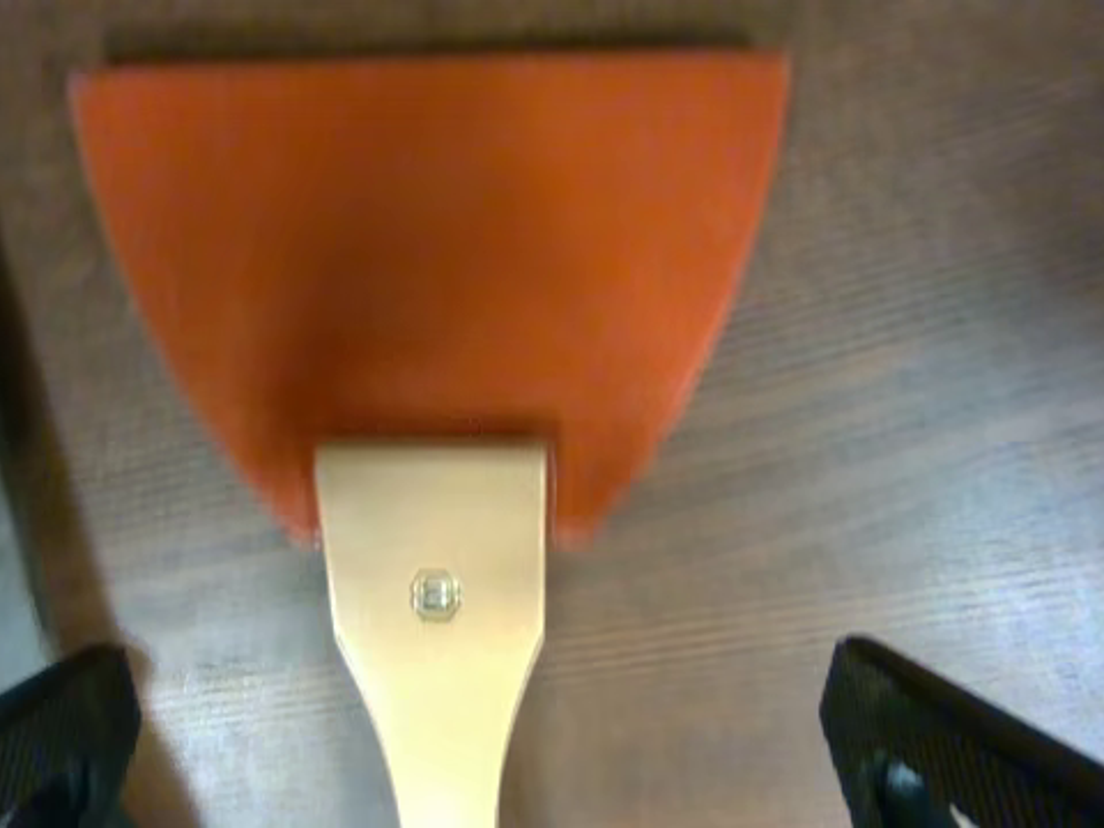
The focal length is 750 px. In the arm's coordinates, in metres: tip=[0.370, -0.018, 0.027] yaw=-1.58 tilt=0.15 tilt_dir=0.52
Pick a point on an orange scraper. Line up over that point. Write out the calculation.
Orange scraper: pixel (428, 238)
Spot straight below the gripper: (492, 584)
Gap right in the image ≈ -0.010 m
Gap up in the image ≈ 0.053 m
Image right, in the arm's axes = (cos(yaw), sin(yaw)) = (cos(-1.58), sin(-1.58)) = (-0.009, -1.000)
Image up, in the arm's axes = (-sin(yaw), cos(yaw)) = (1.000, -0.009)
Move = gap right × image right + gap up × image up = -0.010 × (-0.009, -1.000) + 0.053 × (1.000, -0.009) = (0.053, 0.010) m
Target = tip + move = (0.370, -0.018) + (0.053, 0.010) = (0.423, -0.008) m
Distance to move = √(0.053² + 0.010²) = 0.054 m
Lined up already (within 0.02 m)? 0.054 ≥ 0.02, so no
